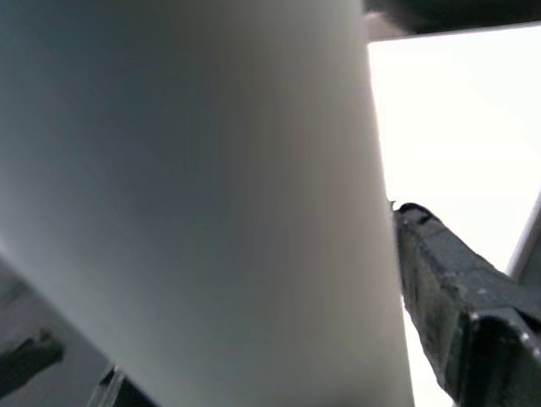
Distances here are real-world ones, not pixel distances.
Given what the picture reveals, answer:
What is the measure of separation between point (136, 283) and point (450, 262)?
0.055 m

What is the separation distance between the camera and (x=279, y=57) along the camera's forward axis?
0.043 m

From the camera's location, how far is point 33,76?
0.036m

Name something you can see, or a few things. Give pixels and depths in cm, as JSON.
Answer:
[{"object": "leg", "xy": [194, 194], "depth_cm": 4.2}]

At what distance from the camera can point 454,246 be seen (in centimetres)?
7.0

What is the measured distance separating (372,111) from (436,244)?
32 millimetres

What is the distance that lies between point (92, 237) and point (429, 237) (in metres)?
0.063

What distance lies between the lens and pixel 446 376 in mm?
65

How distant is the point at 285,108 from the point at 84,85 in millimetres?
23

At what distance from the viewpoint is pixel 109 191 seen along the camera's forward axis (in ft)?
0.133

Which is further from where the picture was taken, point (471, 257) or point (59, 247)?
point (471, 257)

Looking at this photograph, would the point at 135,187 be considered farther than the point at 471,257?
No

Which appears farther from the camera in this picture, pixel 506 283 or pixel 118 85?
pixel 506 283

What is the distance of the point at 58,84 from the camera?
1.46 inches

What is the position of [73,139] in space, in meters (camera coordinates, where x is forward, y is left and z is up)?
(0.039, 0.023, 0.007)

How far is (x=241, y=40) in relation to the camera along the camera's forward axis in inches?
1.65

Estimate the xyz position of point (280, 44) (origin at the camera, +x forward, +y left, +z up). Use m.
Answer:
(0.043, -0.001, 0.020)

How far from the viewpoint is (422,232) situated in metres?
0.074
